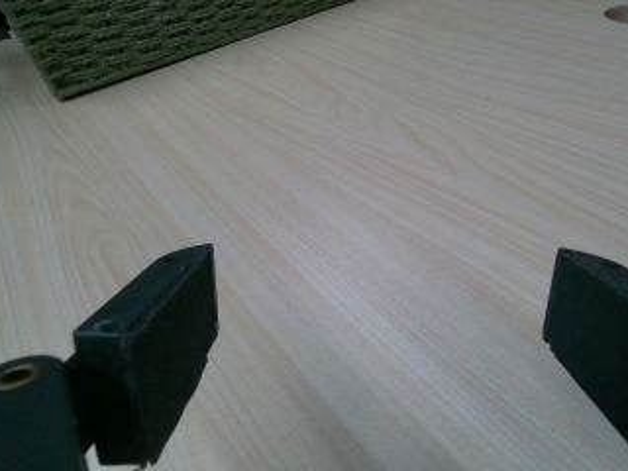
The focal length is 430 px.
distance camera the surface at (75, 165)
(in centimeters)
The surface at (75, 165) is at a depth of 29.2 cm.
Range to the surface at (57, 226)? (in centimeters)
The z-distance from the camera to the surface at (57, 226) is 24.8 cm.
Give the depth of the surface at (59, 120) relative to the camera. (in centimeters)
Looking through the camera, the surface at (59, 120) is about 34.5 cm away.
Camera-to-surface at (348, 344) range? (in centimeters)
From the lens, the surface at (348, 344) is about 16.6 cm away.
